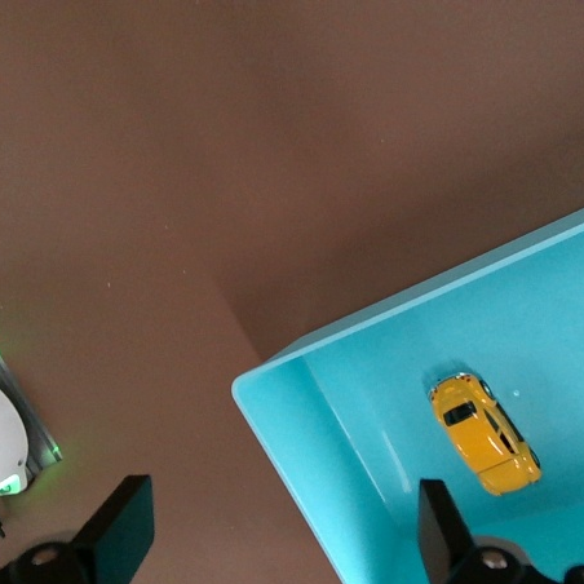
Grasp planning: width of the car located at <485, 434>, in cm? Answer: That'd be about 4.7cm.
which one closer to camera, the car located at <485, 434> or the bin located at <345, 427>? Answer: Going with the car.
